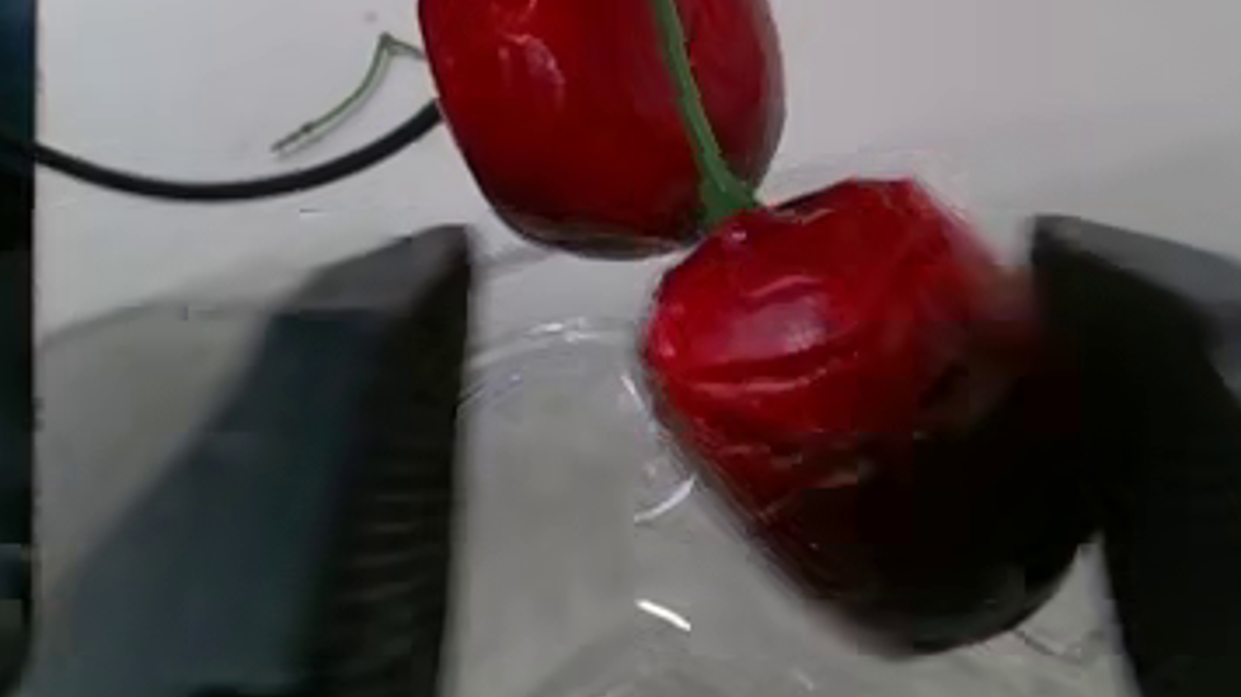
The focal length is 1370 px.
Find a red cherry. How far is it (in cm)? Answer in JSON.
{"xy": [848, 371], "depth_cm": 7.7}
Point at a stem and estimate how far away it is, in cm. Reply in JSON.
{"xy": [723, 189], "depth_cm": 9.4}
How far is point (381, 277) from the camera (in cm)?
8.9
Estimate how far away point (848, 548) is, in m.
0.082
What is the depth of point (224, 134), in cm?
38.7
